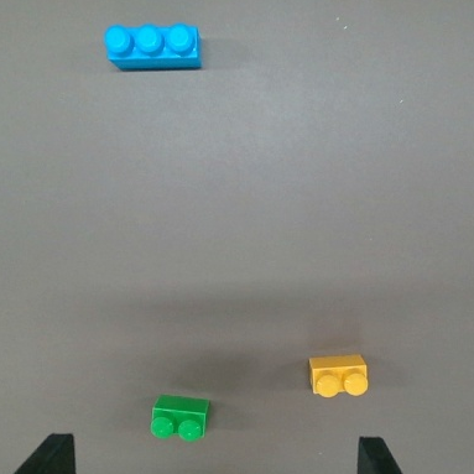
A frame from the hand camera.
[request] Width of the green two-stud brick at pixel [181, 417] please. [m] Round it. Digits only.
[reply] 0.06
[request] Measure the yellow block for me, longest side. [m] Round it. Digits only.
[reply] 0.06
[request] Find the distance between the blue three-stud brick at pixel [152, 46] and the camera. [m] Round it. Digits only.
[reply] 0.48
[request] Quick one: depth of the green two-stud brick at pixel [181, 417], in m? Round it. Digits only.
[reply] 0.55
